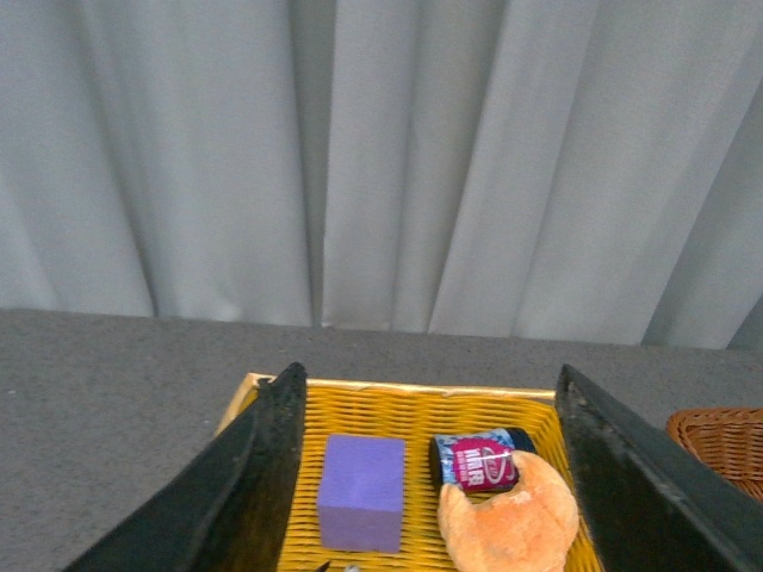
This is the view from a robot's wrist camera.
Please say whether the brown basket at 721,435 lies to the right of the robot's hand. Yes
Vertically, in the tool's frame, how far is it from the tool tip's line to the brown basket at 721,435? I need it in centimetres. Down by 24.1 centimetres
